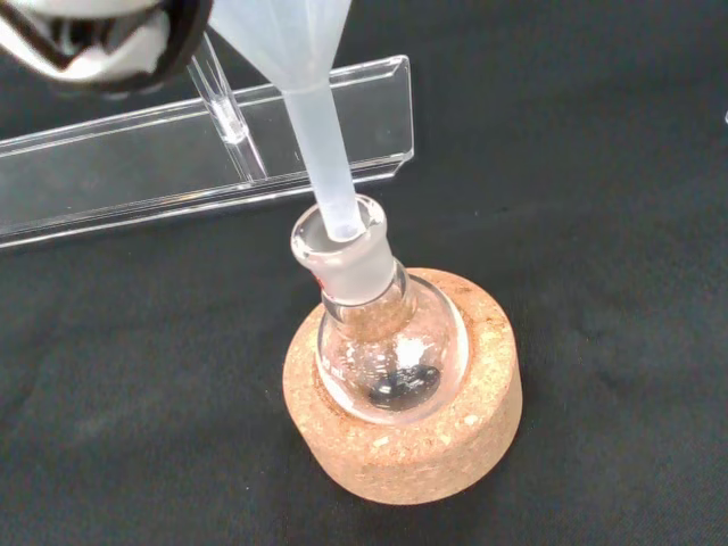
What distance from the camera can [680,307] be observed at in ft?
0.83

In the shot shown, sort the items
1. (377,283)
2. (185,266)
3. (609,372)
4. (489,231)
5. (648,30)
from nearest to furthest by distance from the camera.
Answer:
(377,283) → (609,372) → (489,231) → (185,266) → (648,30)

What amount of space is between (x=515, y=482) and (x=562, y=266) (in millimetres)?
94

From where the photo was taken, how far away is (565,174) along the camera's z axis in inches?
12.38

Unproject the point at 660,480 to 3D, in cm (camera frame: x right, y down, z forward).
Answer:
(8.9, 6.3, 21.3)

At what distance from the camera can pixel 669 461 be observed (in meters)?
0.22

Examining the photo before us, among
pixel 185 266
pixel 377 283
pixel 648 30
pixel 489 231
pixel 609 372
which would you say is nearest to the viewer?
pixel 377 283

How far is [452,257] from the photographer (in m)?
0.30

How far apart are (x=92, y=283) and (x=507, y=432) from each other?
21.9 cm

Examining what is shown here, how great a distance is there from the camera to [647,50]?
0.36 m

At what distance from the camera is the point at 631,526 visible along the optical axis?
20.6cm

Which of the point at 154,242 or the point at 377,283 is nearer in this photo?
the point at 377,283

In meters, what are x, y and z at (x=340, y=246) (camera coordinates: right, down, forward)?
(-0.007, -0.007, 0.182)

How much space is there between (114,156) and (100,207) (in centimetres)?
4.8

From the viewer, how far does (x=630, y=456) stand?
8.66 inches

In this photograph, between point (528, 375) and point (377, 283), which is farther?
point (528, 375)

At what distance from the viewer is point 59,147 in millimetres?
435

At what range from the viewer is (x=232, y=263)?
328mm

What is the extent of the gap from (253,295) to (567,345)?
13.7cm

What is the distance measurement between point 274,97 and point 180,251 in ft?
0.41

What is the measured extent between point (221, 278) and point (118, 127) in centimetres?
16.9

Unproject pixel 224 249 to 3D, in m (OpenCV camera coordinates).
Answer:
(-0.069, -0.012, 0.336)

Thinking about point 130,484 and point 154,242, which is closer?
point 130,484
